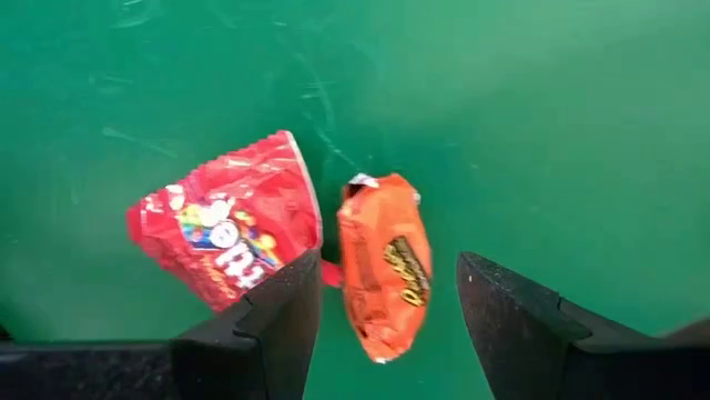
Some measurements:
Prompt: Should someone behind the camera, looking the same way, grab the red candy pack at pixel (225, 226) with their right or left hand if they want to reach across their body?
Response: right

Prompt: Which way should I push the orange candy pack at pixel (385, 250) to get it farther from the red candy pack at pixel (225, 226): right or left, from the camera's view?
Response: right

